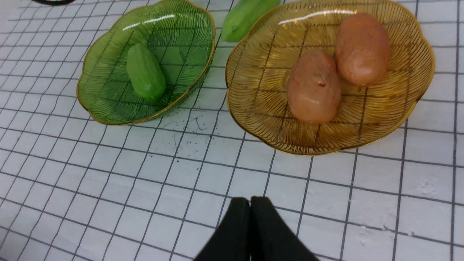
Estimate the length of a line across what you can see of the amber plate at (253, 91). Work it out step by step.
Physical size ~ 24.6 cm
Opposite edges: (226, 77), (432, 77)
Size in the image = 432 - 226 = 206 px
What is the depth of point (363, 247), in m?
0.33
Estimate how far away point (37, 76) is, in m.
0.67
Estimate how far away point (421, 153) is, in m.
0.36
